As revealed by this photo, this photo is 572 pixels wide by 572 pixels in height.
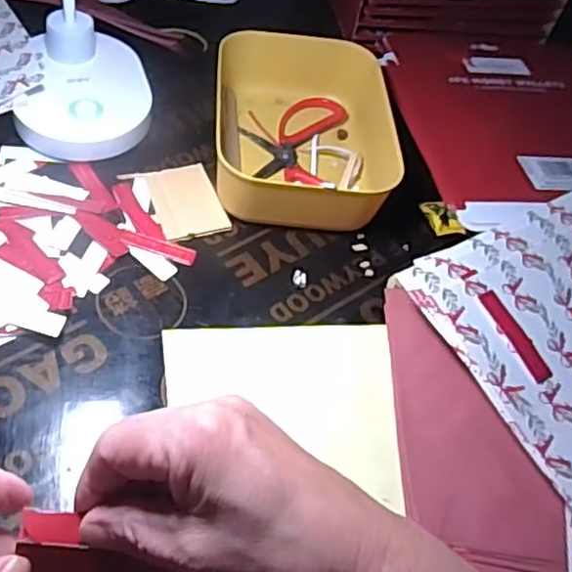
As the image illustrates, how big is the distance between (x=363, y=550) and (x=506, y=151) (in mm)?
419

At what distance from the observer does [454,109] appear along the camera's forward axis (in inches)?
23.74

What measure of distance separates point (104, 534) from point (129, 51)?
0.45m

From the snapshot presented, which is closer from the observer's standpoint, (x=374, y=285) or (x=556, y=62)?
(x=374, y=285)

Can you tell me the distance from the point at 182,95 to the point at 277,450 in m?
0.42

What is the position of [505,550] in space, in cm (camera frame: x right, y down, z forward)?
(11.5, 14.4, 39.4)

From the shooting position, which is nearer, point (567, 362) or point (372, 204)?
point (567, 362)

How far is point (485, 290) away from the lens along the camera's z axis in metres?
0.44

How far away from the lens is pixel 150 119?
54.1 cm

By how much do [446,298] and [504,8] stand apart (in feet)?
1.36

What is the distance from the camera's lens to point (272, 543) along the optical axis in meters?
0.23

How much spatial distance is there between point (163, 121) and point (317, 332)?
237mm

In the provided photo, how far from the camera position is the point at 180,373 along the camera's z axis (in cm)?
42.4

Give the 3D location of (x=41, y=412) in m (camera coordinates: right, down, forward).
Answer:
(-0.149, 0.077, 0.385)

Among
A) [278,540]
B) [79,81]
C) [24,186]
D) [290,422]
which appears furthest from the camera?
[79,81]

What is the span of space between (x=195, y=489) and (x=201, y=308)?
0.23 m

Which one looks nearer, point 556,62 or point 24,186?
point 24,186

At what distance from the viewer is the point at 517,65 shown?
26.25 inches

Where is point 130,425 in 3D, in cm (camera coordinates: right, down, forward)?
(-6.2, 5.5, 25.5)

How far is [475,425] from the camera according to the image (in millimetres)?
437

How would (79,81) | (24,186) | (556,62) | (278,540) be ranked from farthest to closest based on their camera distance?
(556,62) → (79,81) → (24,186) → (278,540)

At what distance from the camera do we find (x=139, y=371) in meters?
0.42

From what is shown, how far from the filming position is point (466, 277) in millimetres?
446
